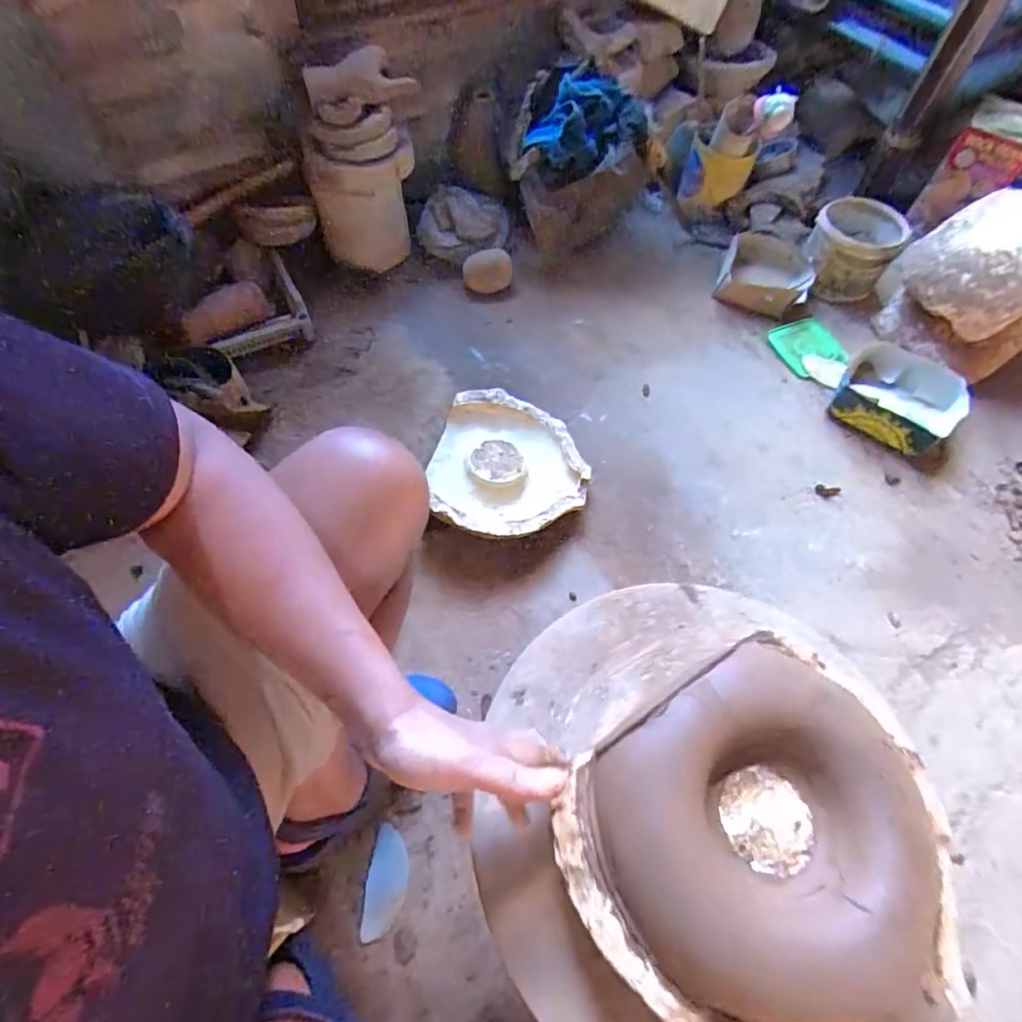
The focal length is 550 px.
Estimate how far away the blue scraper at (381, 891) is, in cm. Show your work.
Edge pixels: (389, 822), (365, 945)
Physical size ~ 15.3 cm
Size in pixels = sqrt((389 - 365)**2 + (945 - 822)**2) = 125 px
Distance from the camera = focal length * physical size / size in pixels = 550 * 15.3 / 125 = 67.3 cm
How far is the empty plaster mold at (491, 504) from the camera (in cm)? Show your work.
Edge pixels: (426, 467), (591, 467)
Physical size ~ 27.3 cm
Size in pixels = 591 - 426 = 165 px
Distance from the camera = focal length * physical size / size in pixels = 550 * 27.3 / 165 = 91.0 cm
